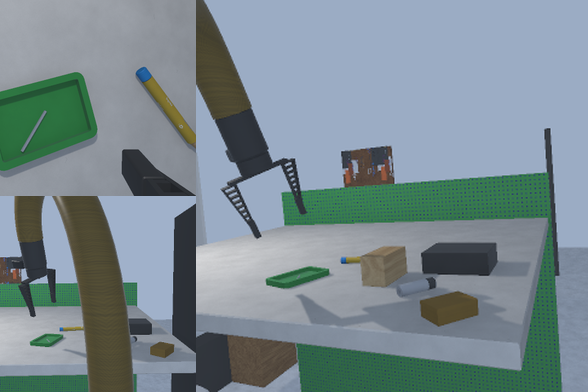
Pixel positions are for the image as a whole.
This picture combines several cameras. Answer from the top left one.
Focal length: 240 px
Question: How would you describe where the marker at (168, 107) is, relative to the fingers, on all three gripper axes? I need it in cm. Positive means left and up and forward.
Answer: [-13.6, +0.2, +15.7]

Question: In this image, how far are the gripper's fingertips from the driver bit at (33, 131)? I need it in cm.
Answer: 10.9

